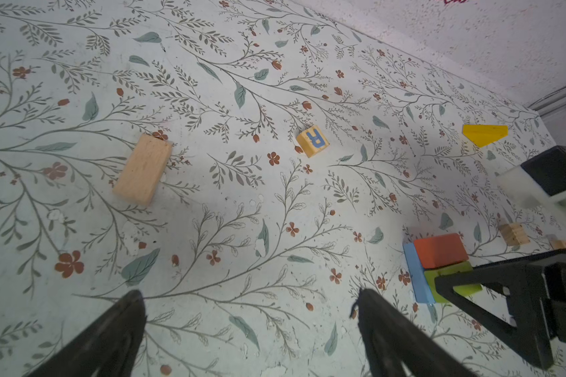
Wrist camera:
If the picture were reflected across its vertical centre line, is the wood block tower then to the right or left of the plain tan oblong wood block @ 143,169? left
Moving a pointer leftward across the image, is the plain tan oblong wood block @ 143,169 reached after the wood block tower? yes
